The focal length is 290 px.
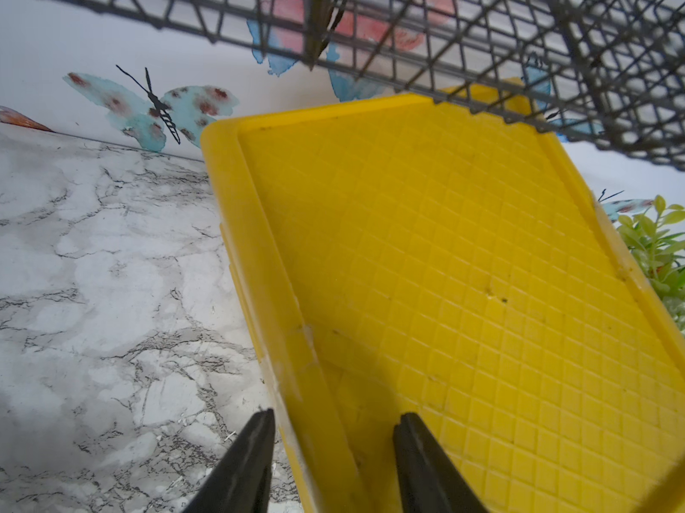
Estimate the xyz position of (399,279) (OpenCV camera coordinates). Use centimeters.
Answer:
(2.2, 0.9, 11.6)

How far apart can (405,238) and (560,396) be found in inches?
3.40

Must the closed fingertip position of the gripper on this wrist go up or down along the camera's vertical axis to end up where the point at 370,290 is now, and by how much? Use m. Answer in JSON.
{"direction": "up", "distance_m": 0.040}

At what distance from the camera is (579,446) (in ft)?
0.38

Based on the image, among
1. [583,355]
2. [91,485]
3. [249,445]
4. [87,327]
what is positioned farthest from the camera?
[87,327]

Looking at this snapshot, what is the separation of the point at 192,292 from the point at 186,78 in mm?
189

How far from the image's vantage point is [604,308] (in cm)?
14.5

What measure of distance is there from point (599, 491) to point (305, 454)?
11.5cm

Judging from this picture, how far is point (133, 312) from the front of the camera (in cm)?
27.4

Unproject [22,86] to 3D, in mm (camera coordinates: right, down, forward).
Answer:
(-290, -145, 251)

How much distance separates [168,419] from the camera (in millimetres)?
256

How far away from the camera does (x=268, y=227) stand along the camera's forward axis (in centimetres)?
10.3

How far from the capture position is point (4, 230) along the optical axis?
0.27m

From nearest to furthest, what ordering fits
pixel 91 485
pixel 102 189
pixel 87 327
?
1. pixel 91 485
2. pixel 87 327
3. pixel 102 189

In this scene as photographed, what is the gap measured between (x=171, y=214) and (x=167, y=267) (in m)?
0.06

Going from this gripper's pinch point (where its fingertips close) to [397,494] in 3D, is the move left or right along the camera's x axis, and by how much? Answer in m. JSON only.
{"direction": "right", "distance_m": 0.021}

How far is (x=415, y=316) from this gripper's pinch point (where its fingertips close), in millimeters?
48

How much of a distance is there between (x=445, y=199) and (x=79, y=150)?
0.39m

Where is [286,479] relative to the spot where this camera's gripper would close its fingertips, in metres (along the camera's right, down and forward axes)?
(-0.050, 0.145, 0.172)

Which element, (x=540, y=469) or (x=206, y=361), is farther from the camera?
(x=206, y=361)

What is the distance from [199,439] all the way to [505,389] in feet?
0.87

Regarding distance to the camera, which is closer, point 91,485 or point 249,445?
point 249,445

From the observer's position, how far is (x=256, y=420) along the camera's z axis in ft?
0.27

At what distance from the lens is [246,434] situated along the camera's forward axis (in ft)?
0.25

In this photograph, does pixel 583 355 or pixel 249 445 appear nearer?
pixel 249 445

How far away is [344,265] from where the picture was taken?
0.365ft

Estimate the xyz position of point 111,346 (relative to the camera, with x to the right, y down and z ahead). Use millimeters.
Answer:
(-218, 80, 260)
